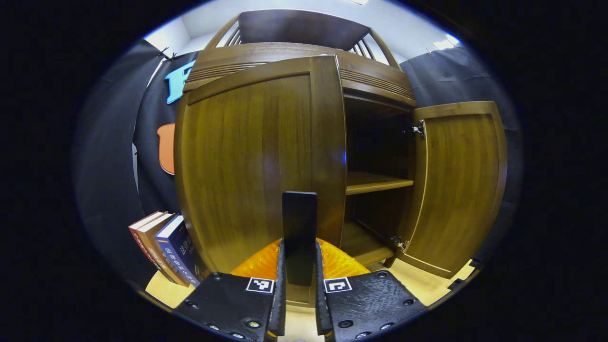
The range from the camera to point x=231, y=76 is 14.0 centimetres.
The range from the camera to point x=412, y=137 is 30.0 centimetres.
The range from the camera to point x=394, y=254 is 34.6 centimetres.
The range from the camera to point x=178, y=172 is 18.2 centimetres.
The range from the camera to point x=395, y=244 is 35.4 centimetres.
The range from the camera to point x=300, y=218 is 11.8 centimetres.
